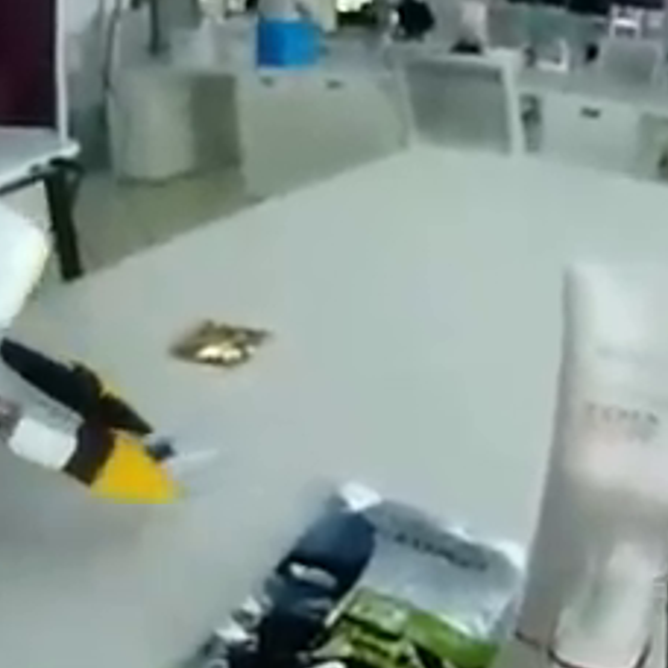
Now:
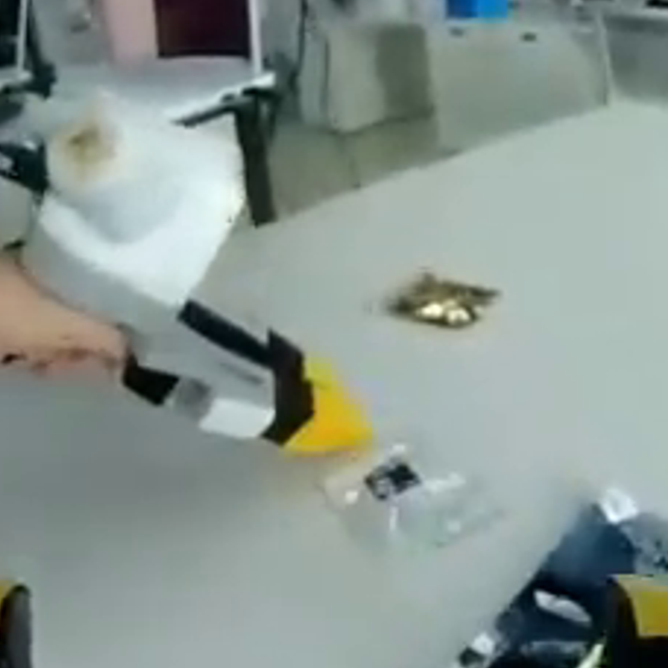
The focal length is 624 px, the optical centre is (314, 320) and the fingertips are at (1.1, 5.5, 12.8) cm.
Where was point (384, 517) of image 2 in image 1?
[169, 518]
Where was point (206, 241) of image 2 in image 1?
[25, 277]
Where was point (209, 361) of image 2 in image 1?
[21, 390]
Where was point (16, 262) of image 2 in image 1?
out of view
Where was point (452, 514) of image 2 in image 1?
[224, 512]
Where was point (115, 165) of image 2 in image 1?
out of view
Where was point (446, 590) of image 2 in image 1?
[220, 568]
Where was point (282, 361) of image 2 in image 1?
[83, 392]
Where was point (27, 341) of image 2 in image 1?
out of view
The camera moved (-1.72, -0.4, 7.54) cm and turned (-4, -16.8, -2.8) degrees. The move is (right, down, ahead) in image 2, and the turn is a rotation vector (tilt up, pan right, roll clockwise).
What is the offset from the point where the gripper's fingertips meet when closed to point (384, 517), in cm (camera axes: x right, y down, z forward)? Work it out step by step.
Same point in image 1: (169, 518)
Lens distortion: too large to triangulate
Depth ≈ 26.8 cm
Right of the camera ≈ 3.2 cm
Down from the camera ≈ 8.9 cm
From the fingertips = (right, down, depth) − fingertips = (3.2, 8.9, 26.8) − (1.1, 5.5, 12.8) = (2.1, 3.4, 14.0) cm
Is that point where the fingertips would close? no
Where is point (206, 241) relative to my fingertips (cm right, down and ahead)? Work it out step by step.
Same point in image 1: (25, 277)
Lens distortion: too large to triangulate
Depth ≈ 21.7 cm
Right of the camera = (x − centre x) × depth / focal length = (206 − 314) × 21.7 / 624 = -3.8 cm
Down from the camera = (y − centre y) × depth / focal length = (241 − 320) × 21.7 / 624 = -2.7 cm
From the fingertips = (right, down, depth) − fingertips = (-3.8, -2.7, 21.7) − (1.1, 5.5, 12.8) = (-4.9, -8.2, 8.9) cm
Is that point where the fingertips would close? no
